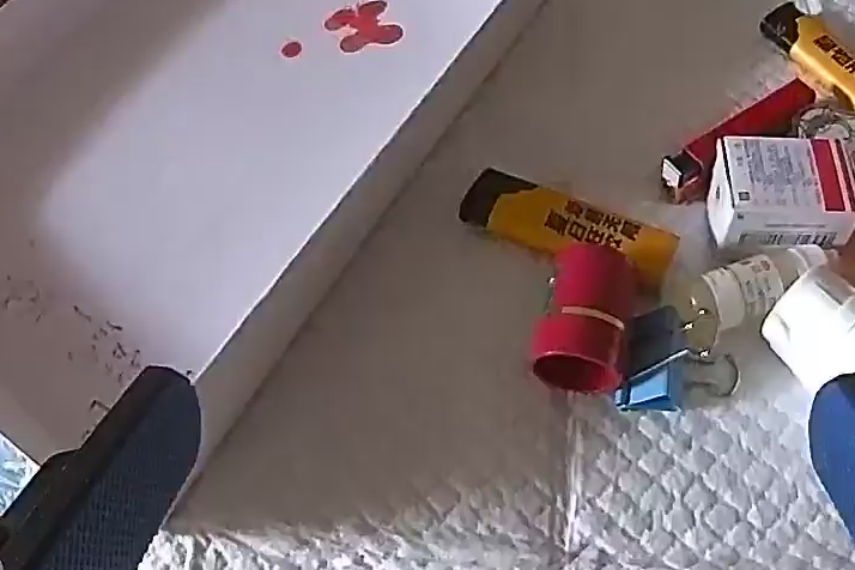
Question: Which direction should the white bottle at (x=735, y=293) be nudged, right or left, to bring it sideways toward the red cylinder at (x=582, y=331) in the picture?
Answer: left

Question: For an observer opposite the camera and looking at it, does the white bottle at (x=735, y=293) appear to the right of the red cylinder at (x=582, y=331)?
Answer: no

